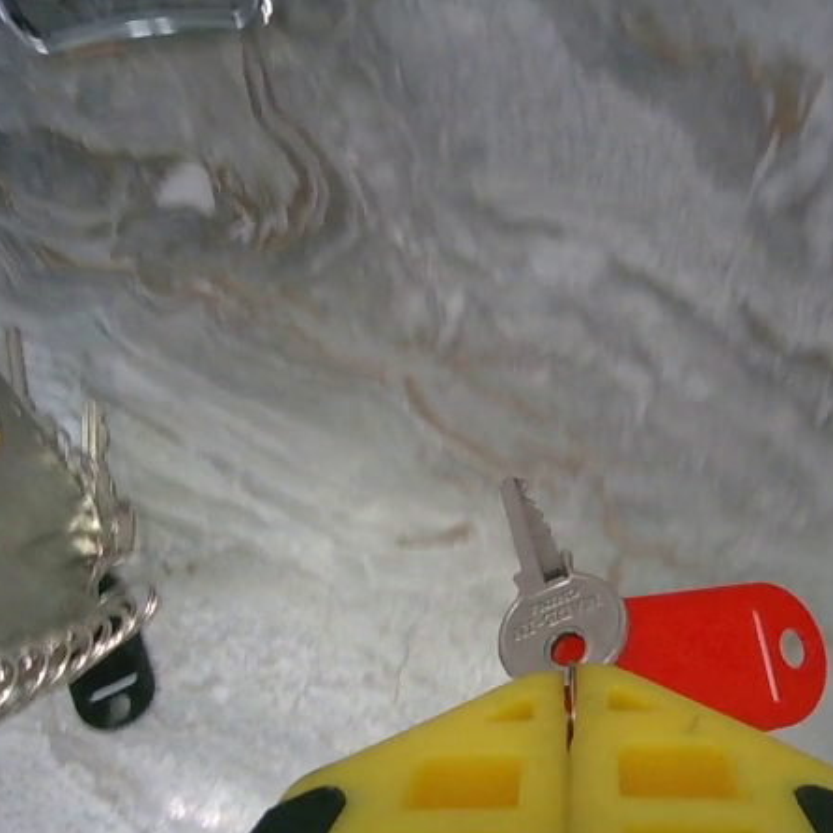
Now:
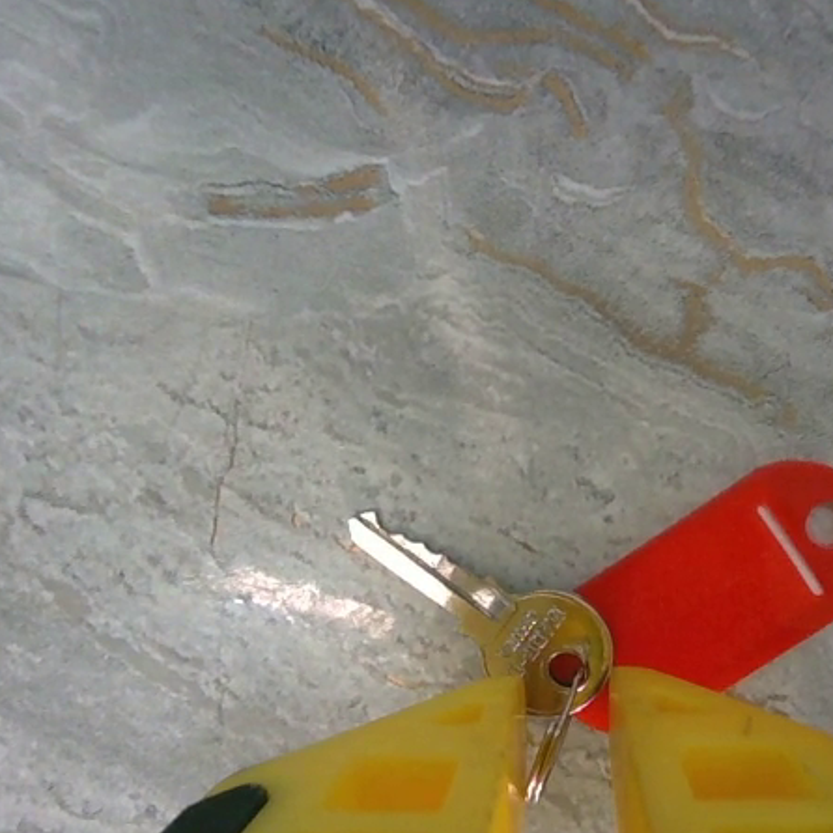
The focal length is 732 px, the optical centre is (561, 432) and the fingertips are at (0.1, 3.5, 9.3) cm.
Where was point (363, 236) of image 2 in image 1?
[466, 553]
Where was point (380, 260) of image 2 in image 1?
[474, 561]
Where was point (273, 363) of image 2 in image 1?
[426, 612]
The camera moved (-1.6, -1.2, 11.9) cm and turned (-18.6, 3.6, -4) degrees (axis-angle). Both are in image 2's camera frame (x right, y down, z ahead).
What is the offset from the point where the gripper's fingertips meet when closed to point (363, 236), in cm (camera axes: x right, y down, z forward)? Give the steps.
Same point in image 1: (466, 553)
Lens distortion: small
With the camera's turn undone = (466, 553) rotated by (18.6, -3.6, 4) degrees = (418, 305)
Disparity in y = 305 - 236 = 69 px
Pixels from centre = 305 - 432 = -127 px
Depth = (focal length * move down - pixels from centre * move ahead) / disparity = (732 * (-1.2) - (-127) * 11.9) / 69 = (-878.4 - (-1511.3)) / 69 = 632.9 / 69 = 9.2 cm
Right of the camera = (x - centre x) * depth / focal length = (363 - 561) * 9.2 / 732 = -2.5 cm
Down from the camera = (y - centre y) * depth / focal length = (236 - 432) * 9.2 / 732 = -2.5 cm
From the fingertips = (right, down, depth) - fingertips = (-2.5, -2.5, 9.2) - (0.1, 3.5, 9.3) = (-2.6, -6.0, -0.1) cm
If I closed now, would that point be between the fingertips? no
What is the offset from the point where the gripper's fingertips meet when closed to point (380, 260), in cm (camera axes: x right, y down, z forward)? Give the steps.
Same point in image 1: (474, 561)
Lens distortion: small
With the camera's turn undone = (474, 561) rotated by (18.6, -3.6, 4) degrees = (426, 313)
Disparity in y = 313 - 260 = 53 px
Pixels from centre = 313 - 432 = -119 px
Depth = (focal length * move down - pixels from centre * move ahead) / disparity = (732 * (-1.2) - (-119) * 11.9) / 53 = (-878.4 - (-1416.1)) / 53 = 537.7 / 53 = 10.1 cm
Right of the camera = (x - centre x) * depth / focal length = (380 - 561) * 10.1 / 732 = -2.5 cm
Down from the camera = (y - centre y) * depth / focal length = (260 - 432) * 10.1 / 732 = -2.4 cm
From the fingertips = (right, down, depth) - fingertips = (-2.5, -2.4, 10.1) - (0.1, 3.5, 9.3) = (-2.6, -5.9, 0.8) cm
If I closed now, would that point be between the fingertips? no
